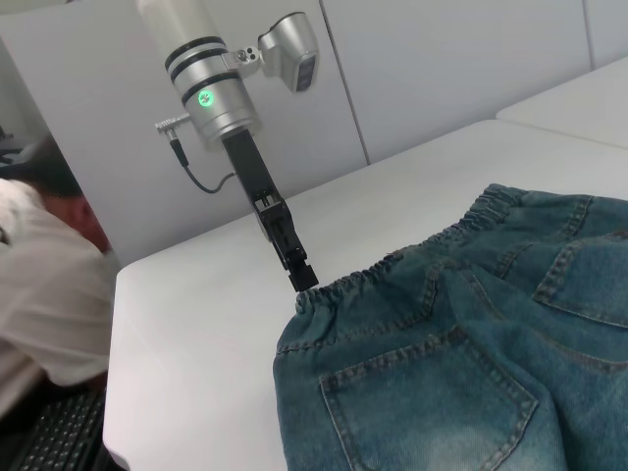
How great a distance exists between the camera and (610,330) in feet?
1.300

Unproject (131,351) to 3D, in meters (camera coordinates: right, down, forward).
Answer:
(-0.184, 0.113, 0.588)

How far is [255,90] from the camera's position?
2.587 feet

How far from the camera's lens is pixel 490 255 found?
50.8 centimetres

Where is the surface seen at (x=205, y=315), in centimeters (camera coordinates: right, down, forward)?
(-11.7, 8.1, 60.8)

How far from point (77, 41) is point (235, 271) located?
1.092 feet

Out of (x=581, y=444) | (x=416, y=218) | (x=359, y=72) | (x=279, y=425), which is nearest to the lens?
(x=581, y=444)

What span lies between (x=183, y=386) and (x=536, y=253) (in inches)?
12.31

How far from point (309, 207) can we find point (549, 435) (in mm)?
507

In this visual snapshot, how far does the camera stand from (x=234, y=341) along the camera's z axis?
21.37 inches

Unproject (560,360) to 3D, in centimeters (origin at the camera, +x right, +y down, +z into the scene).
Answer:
(14.9, 7.7, 37.1)

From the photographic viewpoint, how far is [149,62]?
74.2cm

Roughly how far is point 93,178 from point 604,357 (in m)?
0.642

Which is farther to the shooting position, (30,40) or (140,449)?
(30,40)

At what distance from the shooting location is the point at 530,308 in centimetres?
43.2

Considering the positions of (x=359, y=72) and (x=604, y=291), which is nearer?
(x=604, y=291)

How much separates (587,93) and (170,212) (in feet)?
1.994

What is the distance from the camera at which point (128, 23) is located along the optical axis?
71.8 centimetres

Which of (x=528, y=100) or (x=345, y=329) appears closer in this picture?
(x=345, y=329)

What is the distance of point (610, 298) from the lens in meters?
0.422

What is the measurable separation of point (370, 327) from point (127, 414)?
0.213 metres

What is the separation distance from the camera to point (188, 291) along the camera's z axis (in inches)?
26.60

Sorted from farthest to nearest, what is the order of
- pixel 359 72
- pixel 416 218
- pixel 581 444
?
pixel 359 72 > pixel 416 218 > pixel 581 444
